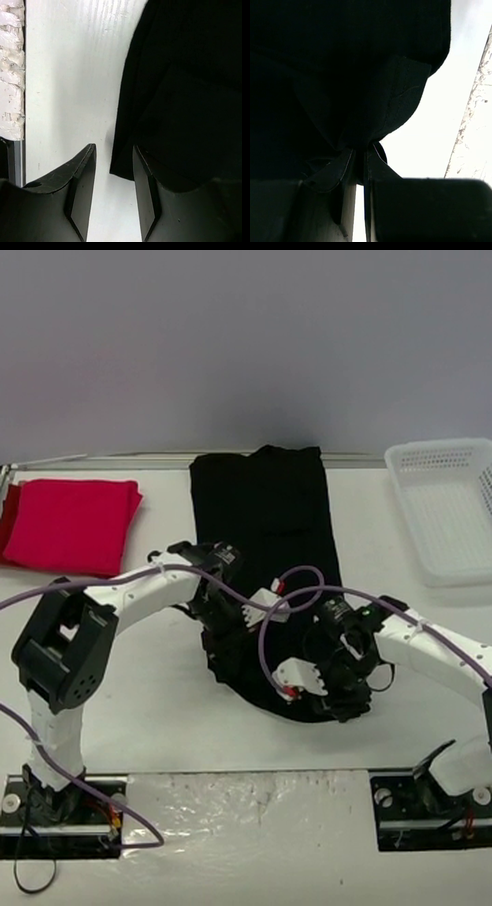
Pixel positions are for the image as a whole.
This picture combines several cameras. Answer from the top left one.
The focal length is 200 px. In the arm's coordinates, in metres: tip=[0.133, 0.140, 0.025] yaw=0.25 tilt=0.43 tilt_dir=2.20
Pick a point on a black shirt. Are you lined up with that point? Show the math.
Black shirt: pixel (206, 75)
Spot straight below the gripper: (118, 133)
Gap right in the picture ≈ 0.061 m
Gap up in the picture ≈ 0.052 m
Picture right, in the arm's axes = (cos(yaw), sin(yaw)) = (cos(0.25), sin(0.25)) = (0.969, 0.247)
Picture up, in the arm's axes = (-sin(yaw), cos(yaw)) = (-0.247, 0.969)
Move = gap right · picture right + gap up · picture up = 0.061 · (0.969, 0.247) + 0.052 · (-0.247, 0.969) = (0.046, 0.065) m
Goal = tip + move = (0.133, 0.140) + (0.046, 0.065) = (0.179, 0.205) m
Length of the move = √(0.046² + 0.065²) = 0.080 m
Lined up (within 0.02 m)? 0.080 ≥ 0.02, so no
